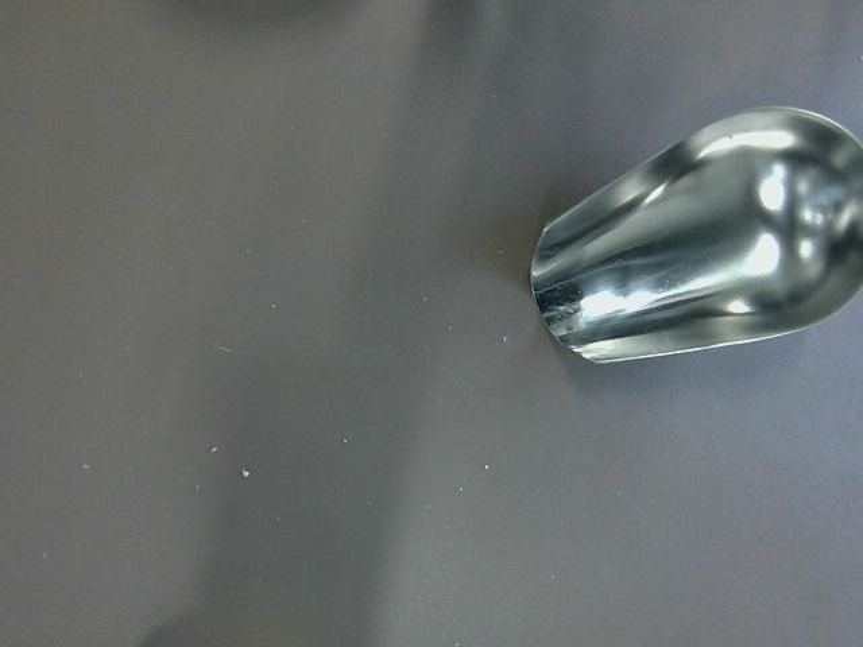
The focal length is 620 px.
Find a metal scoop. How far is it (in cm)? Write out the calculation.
Position in the image: (700, 237)
Endpoints: (684, 141), (717, 346)
Apparent size = sqrt((717 - 684)^2 + (346 - 141)^2) = 208 px
True size: about 9.3 cm
Depth = focal length * true size / apparent size = 620 * 9.3 / 208 = 27.7 cm
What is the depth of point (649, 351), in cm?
29.0
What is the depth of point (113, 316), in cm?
30.7
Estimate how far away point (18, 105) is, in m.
0.312
